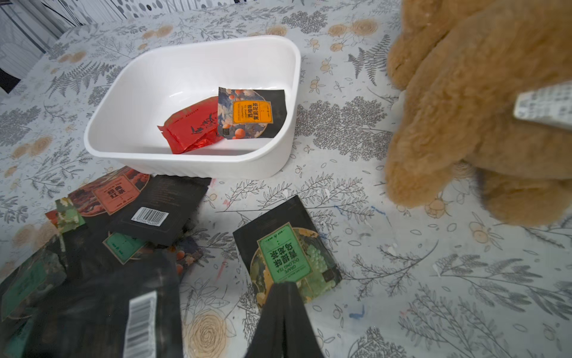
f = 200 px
**Depth reading at the green-label tea bag @ (285,254)? Tell me briefly.**
19.3 cm, roughly.

**please estimate depth for the dark orange-label tea bag @ (252,113)
Tell me briefly.**
Around 25.7 cm.

**Please give distance of the crumpled red tea bag @ (192,129) from the green-label tea bag @ (285,254). Tell me briefly.**
It comes to 17.7 cm.

**Is the spot at pixel (490,257) located more distant from the camera compared to the crumpled red tea bag @ (192,129)?**
no

